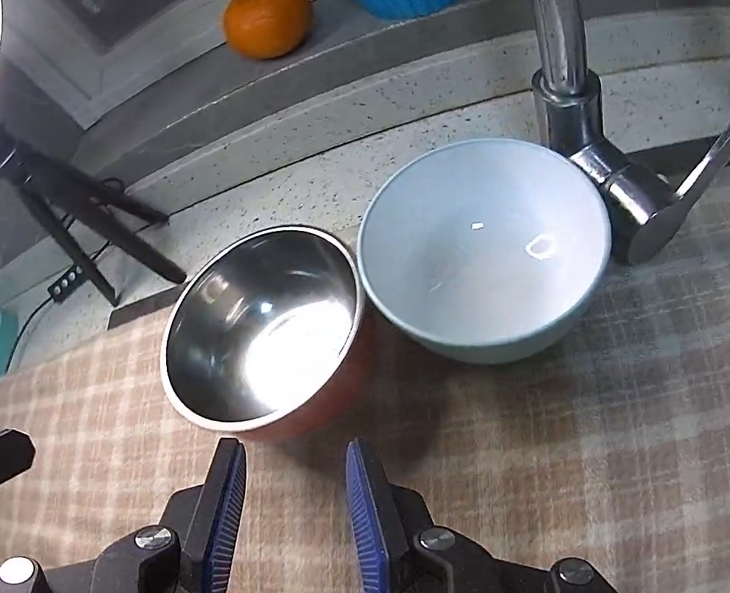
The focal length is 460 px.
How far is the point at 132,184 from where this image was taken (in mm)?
398

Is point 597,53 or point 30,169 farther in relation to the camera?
point 597,53

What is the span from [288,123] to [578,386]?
290 mm

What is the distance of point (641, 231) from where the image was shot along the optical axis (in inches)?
7.10

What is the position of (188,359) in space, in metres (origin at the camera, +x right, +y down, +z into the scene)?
(-0.092, 0.032, 0.225)

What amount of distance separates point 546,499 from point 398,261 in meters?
0.126

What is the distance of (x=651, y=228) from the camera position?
7.12 inches

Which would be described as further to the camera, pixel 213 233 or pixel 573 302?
pixel 213 233

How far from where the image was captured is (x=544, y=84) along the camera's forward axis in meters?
0.193

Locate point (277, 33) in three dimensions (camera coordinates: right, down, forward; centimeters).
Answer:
(-5.8, -19.9, 30.1)

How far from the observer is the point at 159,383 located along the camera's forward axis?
0.288m

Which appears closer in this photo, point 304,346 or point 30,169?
point 304,346

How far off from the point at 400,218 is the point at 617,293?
0.115m

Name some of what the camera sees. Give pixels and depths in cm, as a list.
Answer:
- faucet (561, 39): 16.2 cm
- pale blue bowl (483, 251): 21.6 cm

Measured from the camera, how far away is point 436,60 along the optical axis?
12.55 inches

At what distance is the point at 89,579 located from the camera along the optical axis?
0.186 ft

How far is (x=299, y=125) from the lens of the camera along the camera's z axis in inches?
14.09

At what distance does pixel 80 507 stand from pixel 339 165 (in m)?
0.336
